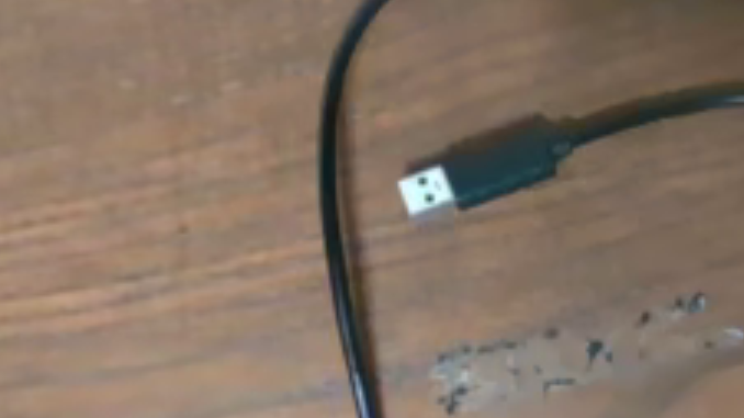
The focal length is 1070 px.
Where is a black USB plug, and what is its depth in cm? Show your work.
Pixel: (505, 162)
Edges: (402, 199), (566, 138)
Size in the image = sqrt((566 - 402)**2 + (199 - 138)**2) = 175 px
True size ~ 4.6 cm
Distance from the camera = focal length * true size / size in the image = 1070 * 4.6 / 175 = 28.1 cm
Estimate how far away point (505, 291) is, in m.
0.28
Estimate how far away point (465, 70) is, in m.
0.29
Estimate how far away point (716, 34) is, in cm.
28.1
